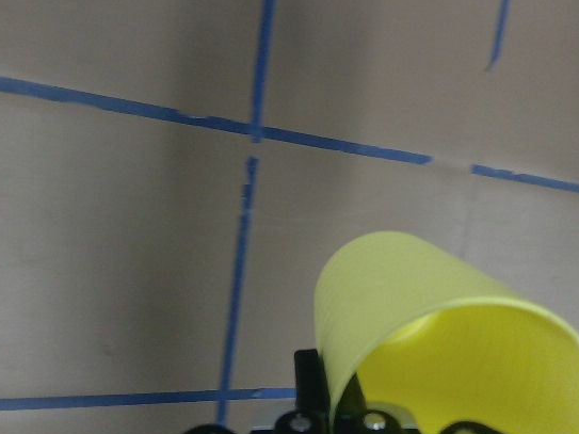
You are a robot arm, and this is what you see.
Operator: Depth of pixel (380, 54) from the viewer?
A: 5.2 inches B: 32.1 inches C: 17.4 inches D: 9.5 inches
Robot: C: 17.4 inches
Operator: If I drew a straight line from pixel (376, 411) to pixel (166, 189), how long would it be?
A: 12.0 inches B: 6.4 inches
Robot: A: 12.0 inches
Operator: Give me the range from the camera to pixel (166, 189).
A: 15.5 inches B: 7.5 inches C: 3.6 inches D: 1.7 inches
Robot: A: 15.5 inches
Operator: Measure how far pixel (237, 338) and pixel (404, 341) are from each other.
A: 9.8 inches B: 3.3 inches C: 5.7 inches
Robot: A: 9.8 inches
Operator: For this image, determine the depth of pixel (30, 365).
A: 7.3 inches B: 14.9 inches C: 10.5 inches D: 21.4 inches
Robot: B: 14.9 inches
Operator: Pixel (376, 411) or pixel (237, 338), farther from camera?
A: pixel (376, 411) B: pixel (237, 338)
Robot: B: pixel (237, 338)
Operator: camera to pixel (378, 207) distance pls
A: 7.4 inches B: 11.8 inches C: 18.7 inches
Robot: C: 18.7 inches
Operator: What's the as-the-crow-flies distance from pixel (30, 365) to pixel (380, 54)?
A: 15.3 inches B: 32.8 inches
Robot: A: 15.3 inches
